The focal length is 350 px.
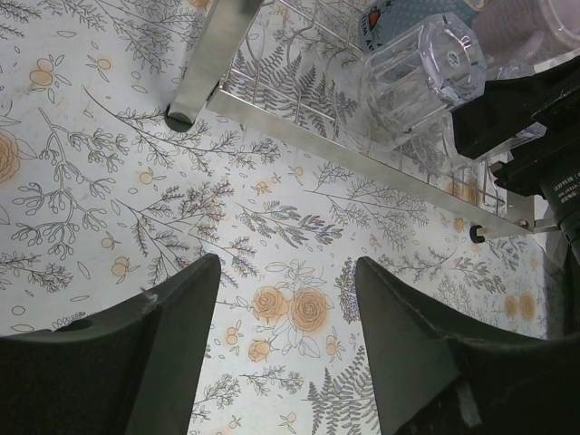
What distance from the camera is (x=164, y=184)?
0.268 meters

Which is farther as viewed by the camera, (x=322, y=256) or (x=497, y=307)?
(x=497, y=307)

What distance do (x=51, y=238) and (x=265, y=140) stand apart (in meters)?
0.182

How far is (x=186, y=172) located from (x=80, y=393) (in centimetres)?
23.5

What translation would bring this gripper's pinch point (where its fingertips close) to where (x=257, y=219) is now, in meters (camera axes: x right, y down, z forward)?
(-0.026, -0.021, 0.154)

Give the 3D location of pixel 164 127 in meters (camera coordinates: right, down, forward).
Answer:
(-0.100, -0.074, 0.274)

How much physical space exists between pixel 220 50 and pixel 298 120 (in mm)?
156

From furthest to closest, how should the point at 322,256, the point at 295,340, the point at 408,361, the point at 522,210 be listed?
1. the point at 522,210
2. the point at 322,256
3. the point at 295,340
4. the point at 408,361

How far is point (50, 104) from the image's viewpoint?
0.781 ft

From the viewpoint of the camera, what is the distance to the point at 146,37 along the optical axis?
0.904ft

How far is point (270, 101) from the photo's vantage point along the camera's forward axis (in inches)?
12.78

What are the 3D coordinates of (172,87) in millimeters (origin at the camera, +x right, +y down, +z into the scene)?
(-96, -108, 281)

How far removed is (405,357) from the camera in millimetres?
88

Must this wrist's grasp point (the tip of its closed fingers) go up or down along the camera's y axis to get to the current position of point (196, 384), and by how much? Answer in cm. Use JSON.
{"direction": "down", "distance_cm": 3.8}

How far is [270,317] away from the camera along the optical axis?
29.7 cm

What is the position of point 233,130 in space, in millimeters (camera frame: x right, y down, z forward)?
(-51, -79, 303)

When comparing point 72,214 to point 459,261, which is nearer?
point 72,214

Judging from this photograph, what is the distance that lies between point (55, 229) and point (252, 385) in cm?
18.5

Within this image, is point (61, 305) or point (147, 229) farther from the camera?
point (147, 229)

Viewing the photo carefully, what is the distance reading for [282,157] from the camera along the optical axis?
0.323m

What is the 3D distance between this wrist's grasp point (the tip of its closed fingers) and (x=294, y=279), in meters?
0.167

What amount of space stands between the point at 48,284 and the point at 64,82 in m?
0.139

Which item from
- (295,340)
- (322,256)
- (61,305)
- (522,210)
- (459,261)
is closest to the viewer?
(61,305)

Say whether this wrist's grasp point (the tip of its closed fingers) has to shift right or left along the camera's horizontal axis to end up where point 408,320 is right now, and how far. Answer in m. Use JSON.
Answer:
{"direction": "right", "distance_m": 0.032}

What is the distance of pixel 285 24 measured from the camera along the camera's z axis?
345 millimetres

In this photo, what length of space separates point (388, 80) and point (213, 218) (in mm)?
171

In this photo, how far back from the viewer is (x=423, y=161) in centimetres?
41.9
